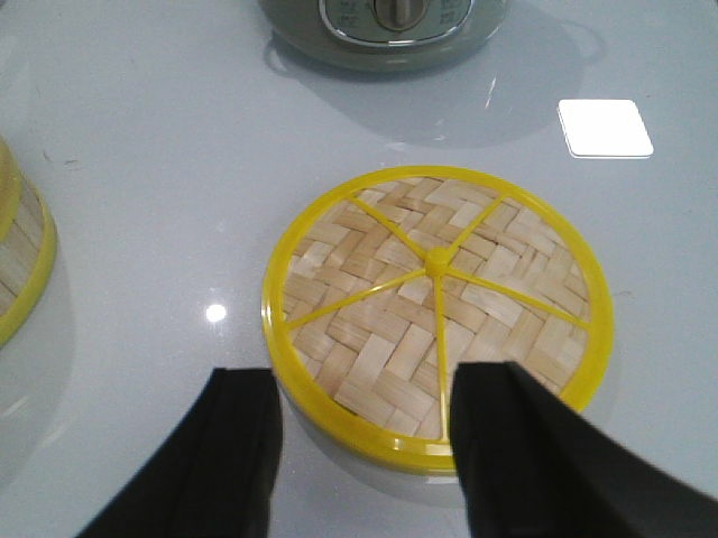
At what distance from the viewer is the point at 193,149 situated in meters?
0.454

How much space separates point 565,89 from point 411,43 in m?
0.152

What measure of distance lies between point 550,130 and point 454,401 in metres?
0.405

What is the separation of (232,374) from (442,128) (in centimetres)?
39.6

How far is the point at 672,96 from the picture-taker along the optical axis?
1.608 ft

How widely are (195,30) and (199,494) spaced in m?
0.560

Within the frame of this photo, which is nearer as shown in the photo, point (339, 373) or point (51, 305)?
point (339, 373)

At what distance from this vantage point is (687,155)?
447 mm

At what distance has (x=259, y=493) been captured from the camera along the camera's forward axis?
0.086 meters

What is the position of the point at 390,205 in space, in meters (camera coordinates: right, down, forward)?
(0.024, -0.035, 0.378)

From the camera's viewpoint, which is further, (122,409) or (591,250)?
(591,250)

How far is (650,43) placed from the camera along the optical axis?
1.762ft

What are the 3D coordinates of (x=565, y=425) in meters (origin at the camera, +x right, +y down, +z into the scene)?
(0.033, 0.026, 0.087)

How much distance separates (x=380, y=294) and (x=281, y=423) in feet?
0.699

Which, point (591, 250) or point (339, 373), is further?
point (591, 250)

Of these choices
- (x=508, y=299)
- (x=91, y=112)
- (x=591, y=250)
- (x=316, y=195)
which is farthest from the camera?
(x=91, y=112)

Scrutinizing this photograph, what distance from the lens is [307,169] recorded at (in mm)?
441

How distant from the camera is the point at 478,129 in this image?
0.467 m

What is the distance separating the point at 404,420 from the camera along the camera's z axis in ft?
0.967

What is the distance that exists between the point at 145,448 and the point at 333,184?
0.227m

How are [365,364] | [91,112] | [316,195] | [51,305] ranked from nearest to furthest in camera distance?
[365,364]
[51,305]
[316,195]
[91,112]

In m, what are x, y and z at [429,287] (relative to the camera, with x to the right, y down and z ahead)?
(0.043, 0.018, 0.325)

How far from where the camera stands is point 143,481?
8.0cm
